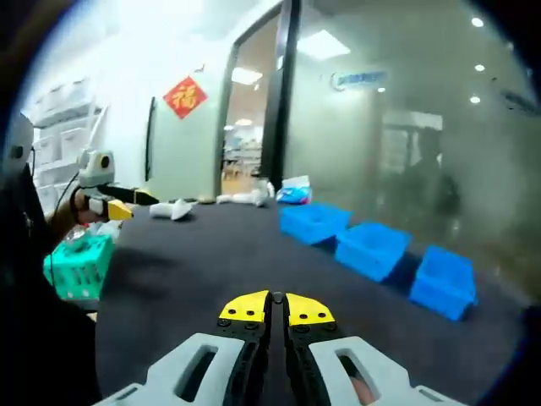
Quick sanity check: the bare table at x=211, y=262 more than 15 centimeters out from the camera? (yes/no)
yes

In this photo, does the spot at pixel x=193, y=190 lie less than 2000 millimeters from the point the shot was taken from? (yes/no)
yes

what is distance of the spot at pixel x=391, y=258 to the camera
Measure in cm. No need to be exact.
25

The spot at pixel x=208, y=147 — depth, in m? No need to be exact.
1.57

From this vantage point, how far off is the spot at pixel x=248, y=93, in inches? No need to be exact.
53

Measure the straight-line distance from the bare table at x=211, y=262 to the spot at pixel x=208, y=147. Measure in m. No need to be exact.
1.56

